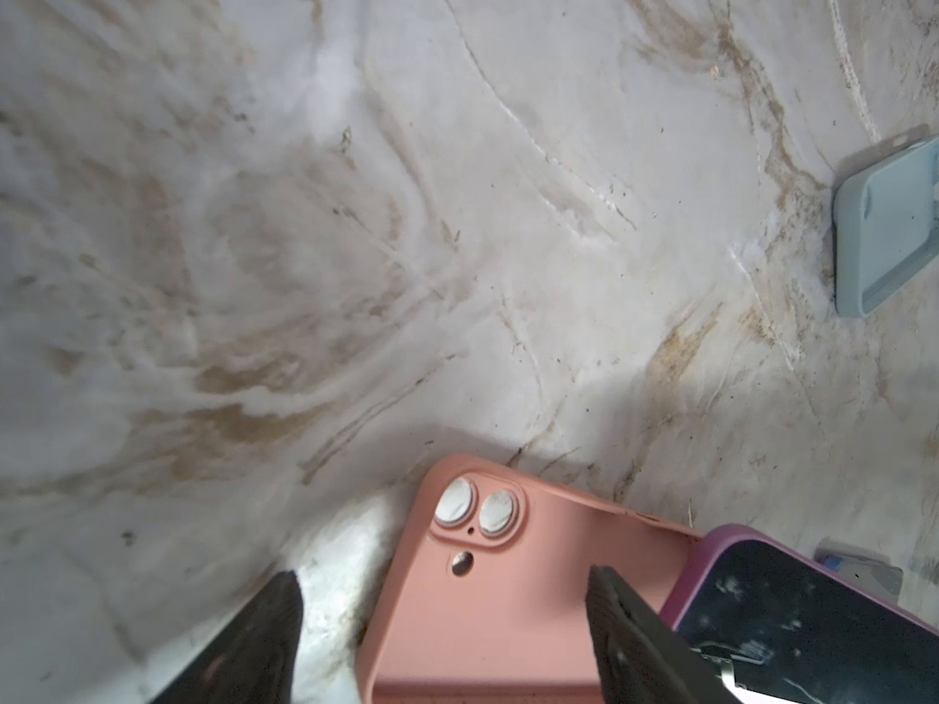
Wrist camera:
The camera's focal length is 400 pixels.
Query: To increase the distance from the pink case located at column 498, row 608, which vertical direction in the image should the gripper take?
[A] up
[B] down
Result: A
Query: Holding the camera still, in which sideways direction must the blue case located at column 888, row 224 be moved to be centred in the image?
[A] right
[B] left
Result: B
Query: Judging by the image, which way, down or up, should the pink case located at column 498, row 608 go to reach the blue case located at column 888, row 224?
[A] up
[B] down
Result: A
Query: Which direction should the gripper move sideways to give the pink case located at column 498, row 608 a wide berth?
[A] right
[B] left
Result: B
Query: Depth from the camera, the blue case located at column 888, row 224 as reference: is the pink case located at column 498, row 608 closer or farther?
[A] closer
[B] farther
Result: A
